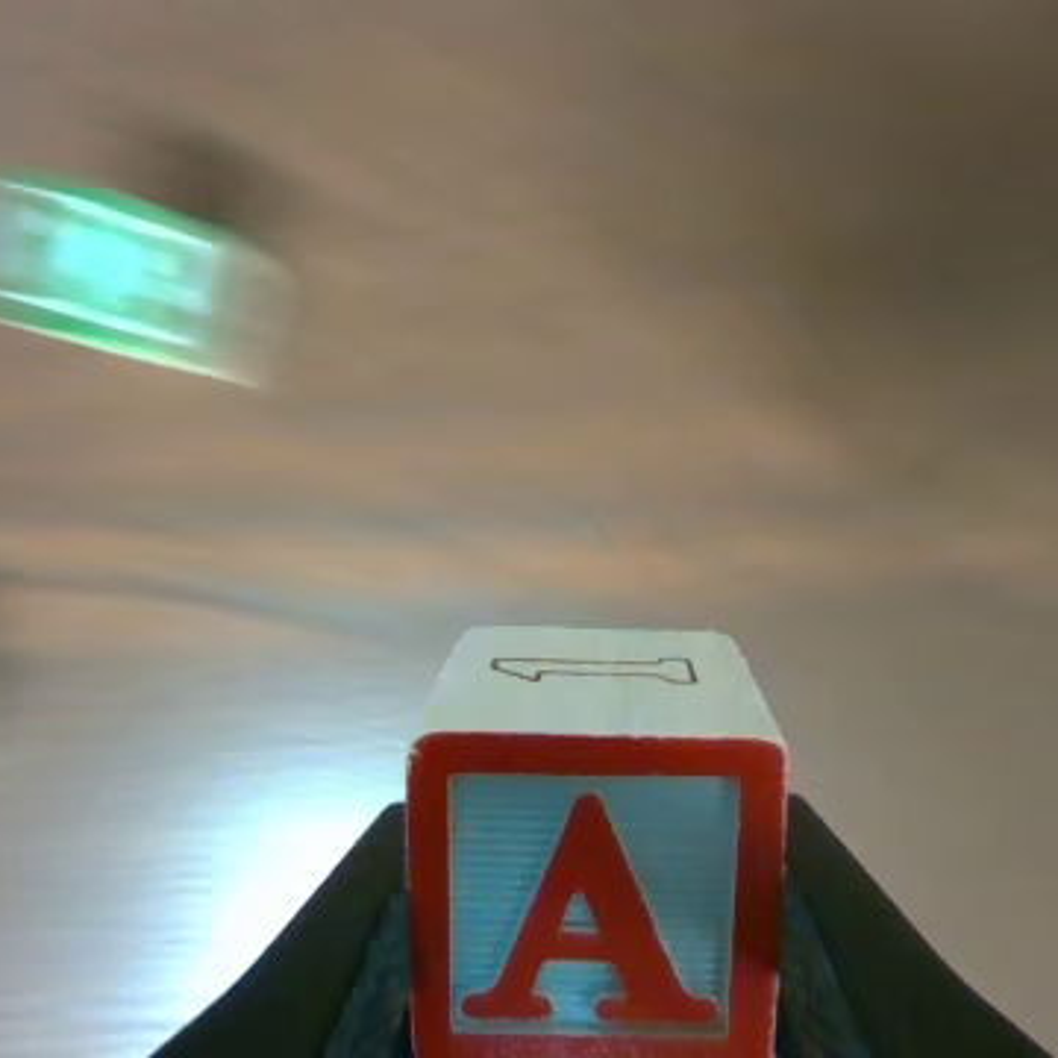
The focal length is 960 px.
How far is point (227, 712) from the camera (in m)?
0.219
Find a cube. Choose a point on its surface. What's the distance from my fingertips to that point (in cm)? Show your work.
Where the fingertips would meet: at (576, 874), depth ≈ 9.5 cm
Cube: at (598, 753), depth ≈ 7.4 cm
Ahead = object depth - fingertip depth = 7.4 - 9.5 = -2.1 cm
Right of the fingertips ≈ 0.2 cm
Down from the fingertips ≈ -1.7 cm
Distance = sqrt(ahead^2 + right^2 + down^2) = sqrt((-2.1)^2 + 0.2^2 + (-1.7)^2) = 2.7 cm
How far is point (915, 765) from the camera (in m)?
0.206
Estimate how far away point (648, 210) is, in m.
0.207
